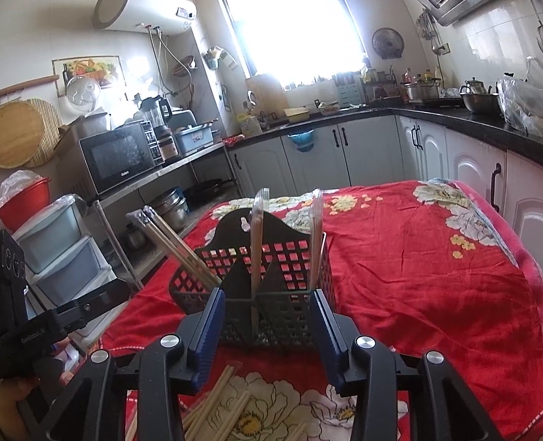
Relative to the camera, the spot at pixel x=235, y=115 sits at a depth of 219 cm.
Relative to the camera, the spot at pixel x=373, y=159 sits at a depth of 155 cm.
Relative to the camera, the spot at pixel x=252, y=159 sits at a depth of 180 cm.
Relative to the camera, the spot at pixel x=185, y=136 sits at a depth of 145 cm.
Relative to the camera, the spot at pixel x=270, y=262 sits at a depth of 26 cm.
